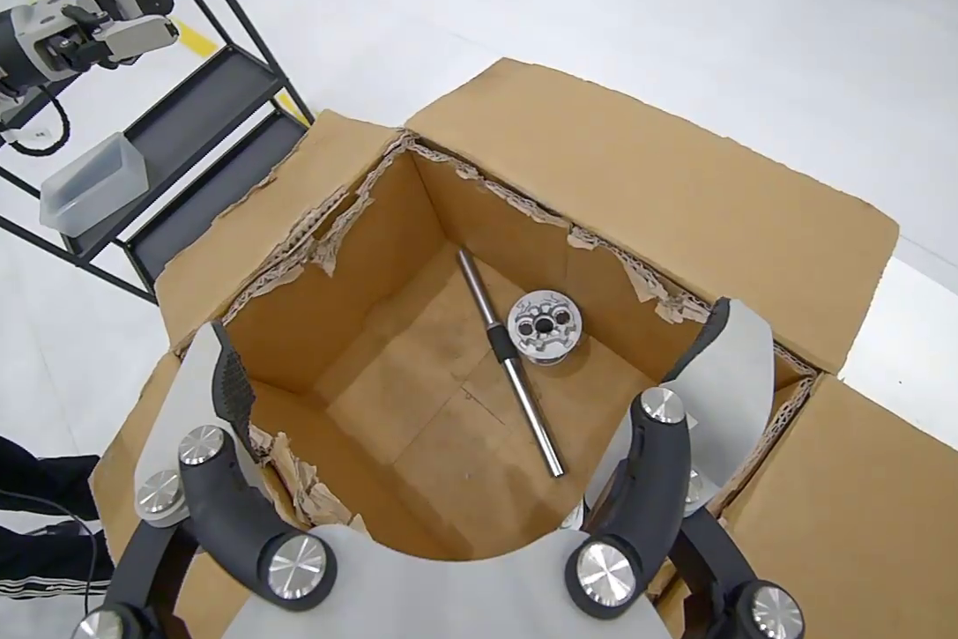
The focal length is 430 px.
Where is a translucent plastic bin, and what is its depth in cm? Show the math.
Location: (92, 183)
Edges: (40, 222), (142, 155)
Size in pixels = √((142 - 40)² + (222 - 155)²) = 122 px
Actual size ≈ 29.6 cm
Distance from the camera = focal length · actual size / size in pixels = 430 · 29.6 / 122 = 104.3 cm
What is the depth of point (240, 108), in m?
1.193
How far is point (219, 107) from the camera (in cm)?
121.4
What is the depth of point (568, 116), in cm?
29.6
